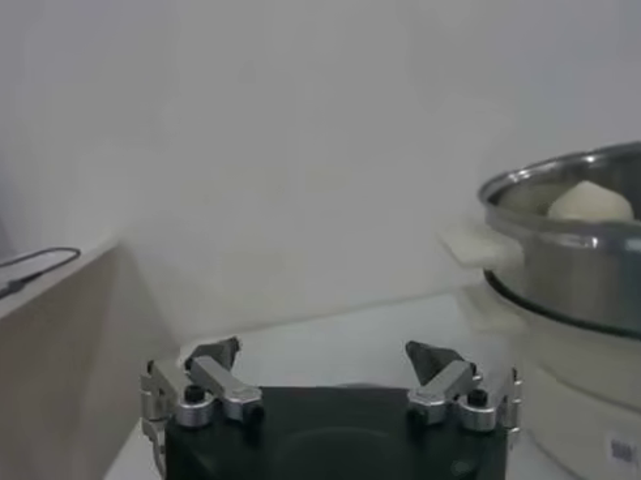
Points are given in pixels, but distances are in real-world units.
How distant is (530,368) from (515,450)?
3.64 inches

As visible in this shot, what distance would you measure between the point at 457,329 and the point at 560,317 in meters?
0.31

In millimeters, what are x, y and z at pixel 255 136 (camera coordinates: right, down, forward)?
(-99, -156, 646)

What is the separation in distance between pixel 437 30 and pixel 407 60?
55mm

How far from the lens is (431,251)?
677mm

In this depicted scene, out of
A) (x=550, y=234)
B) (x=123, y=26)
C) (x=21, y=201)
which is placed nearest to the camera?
(x=550, y=234)

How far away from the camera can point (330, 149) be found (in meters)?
0.65

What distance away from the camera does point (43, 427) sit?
2.615ft

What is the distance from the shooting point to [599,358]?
276mm

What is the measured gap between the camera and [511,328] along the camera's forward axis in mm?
330

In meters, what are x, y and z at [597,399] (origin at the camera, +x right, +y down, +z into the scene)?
(0.187, 0.108, 0.293)

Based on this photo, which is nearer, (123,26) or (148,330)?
(123,26)

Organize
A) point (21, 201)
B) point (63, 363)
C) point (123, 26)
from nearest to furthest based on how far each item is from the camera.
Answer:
point (123, 26), point (21, 201), point (63, 363)

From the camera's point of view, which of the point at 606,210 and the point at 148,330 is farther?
the point at 148,330

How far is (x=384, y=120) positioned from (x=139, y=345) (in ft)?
1.83

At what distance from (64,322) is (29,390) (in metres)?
0.17

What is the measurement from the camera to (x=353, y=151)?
64.6cm

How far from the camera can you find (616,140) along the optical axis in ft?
2.04

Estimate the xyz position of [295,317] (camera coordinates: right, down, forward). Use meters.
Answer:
(-0.042, 0.128, 0.711)

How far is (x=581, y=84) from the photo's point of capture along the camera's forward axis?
60.5 centimetres

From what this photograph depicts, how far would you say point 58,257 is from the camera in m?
0.55

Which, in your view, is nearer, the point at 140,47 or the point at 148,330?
the point at 140,47

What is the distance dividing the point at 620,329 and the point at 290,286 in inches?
19.62
